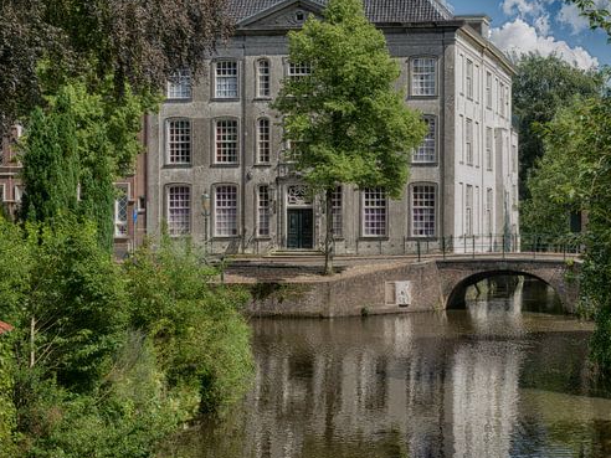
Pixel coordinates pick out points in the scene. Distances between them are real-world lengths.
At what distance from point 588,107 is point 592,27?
1024 millimetres

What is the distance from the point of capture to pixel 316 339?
98.9 ft

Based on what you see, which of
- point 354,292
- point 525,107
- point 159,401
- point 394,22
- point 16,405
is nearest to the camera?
point 16,405

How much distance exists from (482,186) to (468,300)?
7.33 metres

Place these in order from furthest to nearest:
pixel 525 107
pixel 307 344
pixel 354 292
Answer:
pixel 525 107 > pixel 354 292 > pixel 307 344

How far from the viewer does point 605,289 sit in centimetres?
1572

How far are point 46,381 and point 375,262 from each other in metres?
27.4

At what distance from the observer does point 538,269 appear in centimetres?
3657

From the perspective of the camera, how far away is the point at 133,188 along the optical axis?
45.4m

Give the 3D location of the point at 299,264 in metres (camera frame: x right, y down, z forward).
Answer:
(-0.20, 1.33, 37.03)

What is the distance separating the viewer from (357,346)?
28.6 metres

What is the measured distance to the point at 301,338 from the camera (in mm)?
30385

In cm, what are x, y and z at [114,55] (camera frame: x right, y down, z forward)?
(-323, -296, 1735)

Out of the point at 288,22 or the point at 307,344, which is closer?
the point at 307,344

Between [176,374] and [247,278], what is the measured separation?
18112mm

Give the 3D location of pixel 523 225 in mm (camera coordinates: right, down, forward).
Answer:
(12392, -215, 56159)

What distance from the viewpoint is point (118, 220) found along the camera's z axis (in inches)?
1808

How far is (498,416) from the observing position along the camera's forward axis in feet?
62.3

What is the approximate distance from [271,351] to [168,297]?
1028 cm

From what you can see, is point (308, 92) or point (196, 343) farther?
point (308, 92)

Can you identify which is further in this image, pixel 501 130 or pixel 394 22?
pixel 501 130

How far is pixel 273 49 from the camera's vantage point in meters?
43.4

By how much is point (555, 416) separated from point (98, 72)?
10.8 meters
